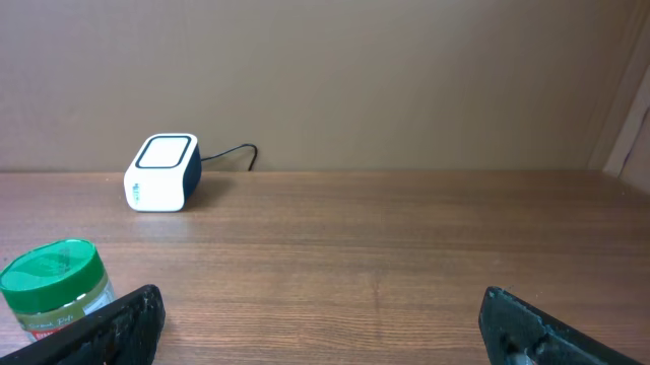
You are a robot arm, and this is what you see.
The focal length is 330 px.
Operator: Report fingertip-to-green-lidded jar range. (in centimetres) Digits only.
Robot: 26.0
